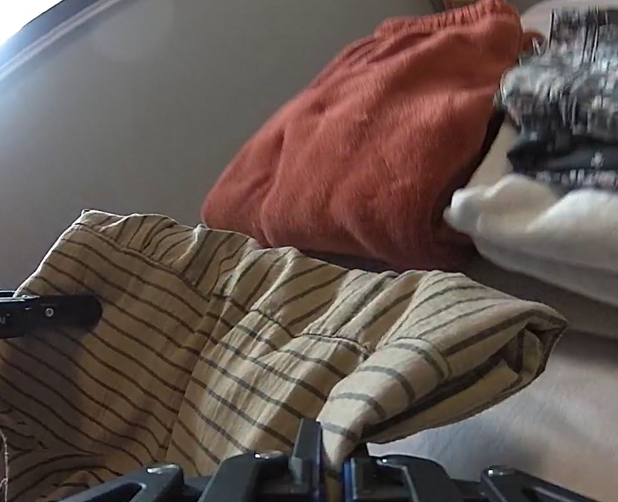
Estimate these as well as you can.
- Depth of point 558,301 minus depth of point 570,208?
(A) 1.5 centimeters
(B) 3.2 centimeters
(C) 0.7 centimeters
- (B)
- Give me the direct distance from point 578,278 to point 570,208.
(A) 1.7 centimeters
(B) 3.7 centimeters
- (B)
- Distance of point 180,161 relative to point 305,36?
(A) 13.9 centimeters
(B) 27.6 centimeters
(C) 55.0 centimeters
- (C)
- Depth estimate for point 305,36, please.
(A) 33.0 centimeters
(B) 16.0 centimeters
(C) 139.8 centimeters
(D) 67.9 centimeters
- (C)
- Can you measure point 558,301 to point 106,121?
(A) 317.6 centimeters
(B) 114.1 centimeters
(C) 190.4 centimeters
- (B)
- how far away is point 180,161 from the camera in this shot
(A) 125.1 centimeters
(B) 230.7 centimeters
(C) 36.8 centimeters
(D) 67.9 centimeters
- (A)
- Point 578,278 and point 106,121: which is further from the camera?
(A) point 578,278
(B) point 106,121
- (B)
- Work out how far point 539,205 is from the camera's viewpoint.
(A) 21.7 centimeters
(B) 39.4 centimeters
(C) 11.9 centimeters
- (A)
